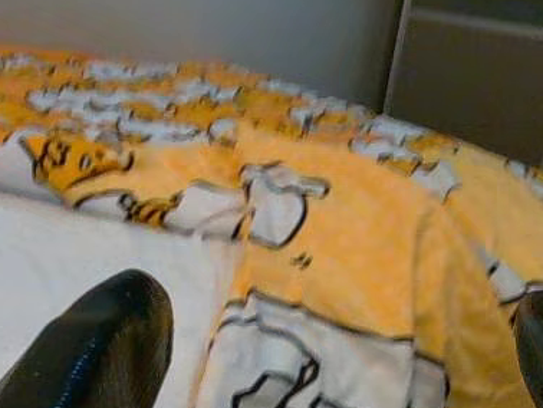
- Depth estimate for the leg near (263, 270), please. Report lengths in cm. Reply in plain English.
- I don't see any leg in this image.
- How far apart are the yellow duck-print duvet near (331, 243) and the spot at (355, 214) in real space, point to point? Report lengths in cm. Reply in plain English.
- About 4.5 cm, straight-line.
